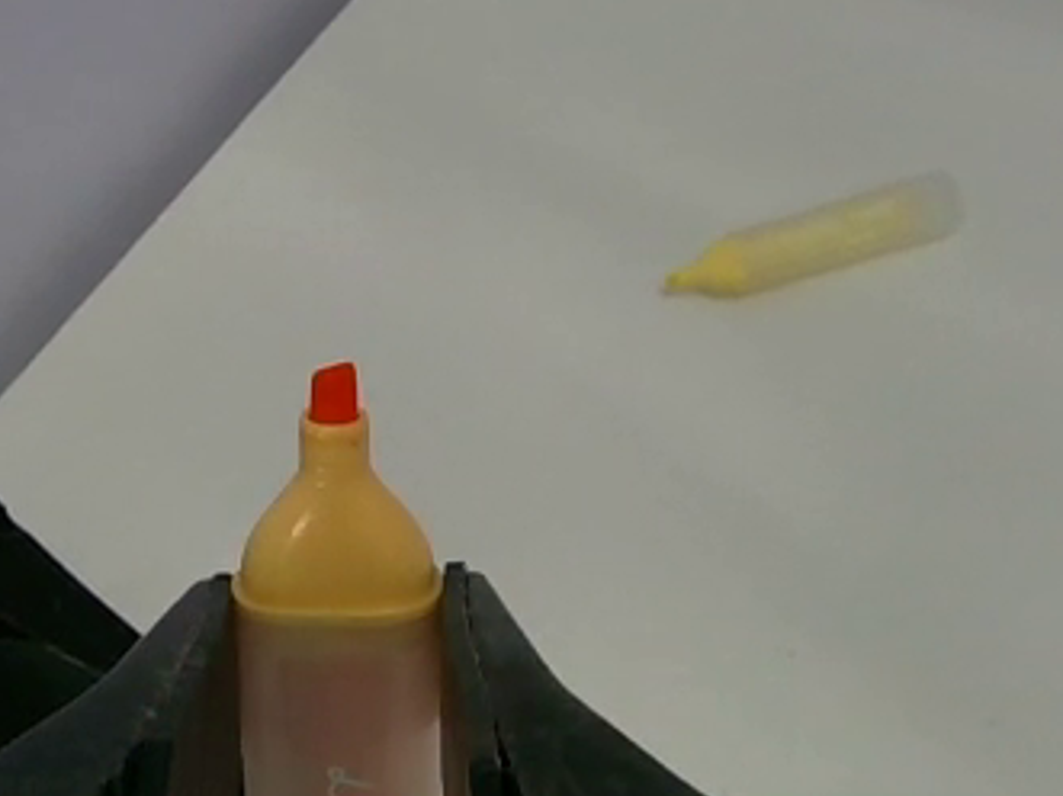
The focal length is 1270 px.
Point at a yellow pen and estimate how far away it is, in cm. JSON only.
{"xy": [817, 245], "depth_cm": 45.1}
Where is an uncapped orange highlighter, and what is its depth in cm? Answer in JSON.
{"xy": [335, 723], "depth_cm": 14.7}
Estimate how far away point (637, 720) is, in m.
0.41
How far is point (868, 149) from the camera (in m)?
0.47
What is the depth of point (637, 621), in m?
0.42
